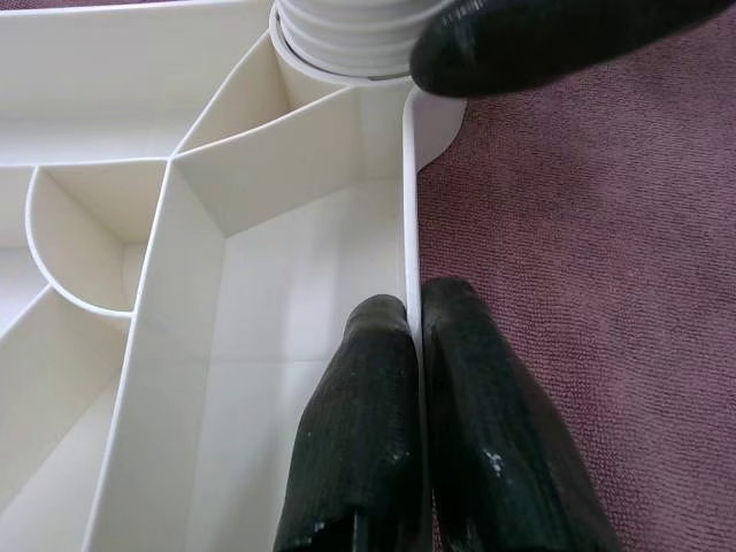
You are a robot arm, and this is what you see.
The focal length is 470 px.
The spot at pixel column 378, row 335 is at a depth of 7.2 centimetres.
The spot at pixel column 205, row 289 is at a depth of 15.4 centimetres.
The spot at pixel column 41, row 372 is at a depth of 13.6 centimetres.
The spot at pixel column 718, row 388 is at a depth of 13.1 centimetres.
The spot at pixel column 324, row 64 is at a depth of 14.0 centimetres.
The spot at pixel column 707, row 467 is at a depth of 12.3 centimetres.
